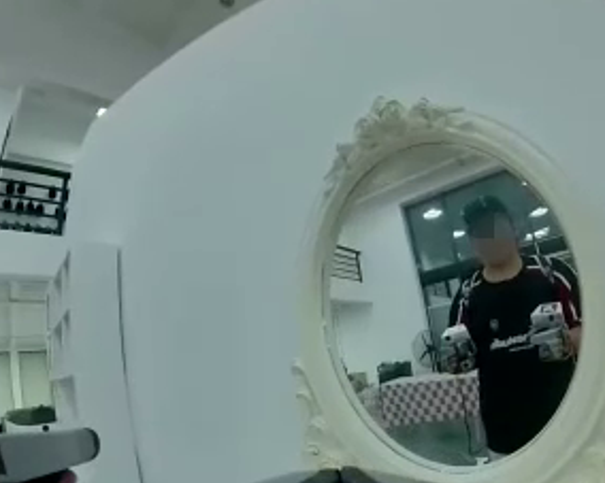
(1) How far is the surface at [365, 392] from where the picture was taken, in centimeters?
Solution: 55.5 cm
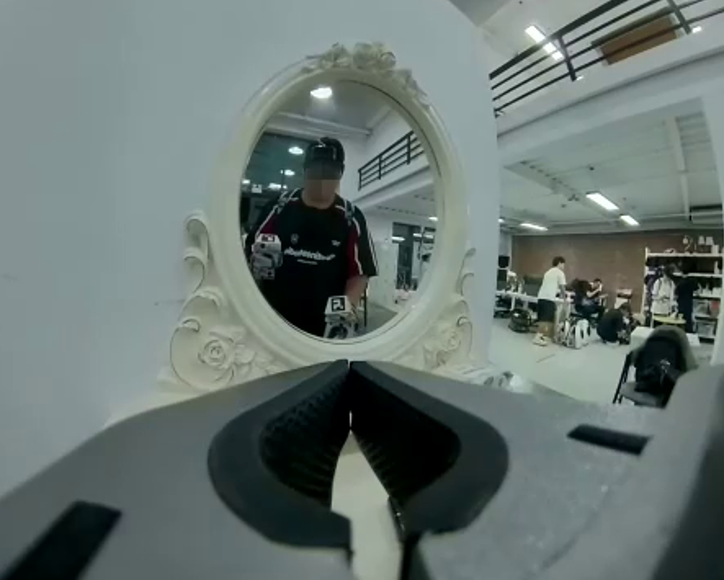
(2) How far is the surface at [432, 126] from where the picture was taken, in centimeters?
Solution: 48.5 cm
